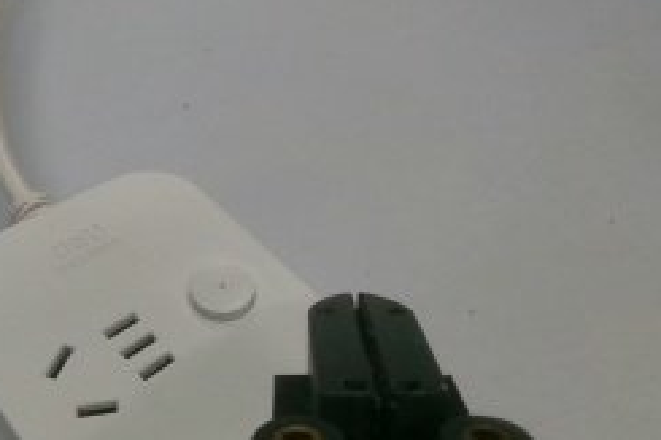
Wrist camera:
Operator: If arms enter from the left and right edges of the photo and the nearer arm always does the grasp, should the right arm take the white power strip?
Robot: no
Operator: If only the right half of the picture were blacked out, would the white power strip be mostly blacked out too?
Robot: no
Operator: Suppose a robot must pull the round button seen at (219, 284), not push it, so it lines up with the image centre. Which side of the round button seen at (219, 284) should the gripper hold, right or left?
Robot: right
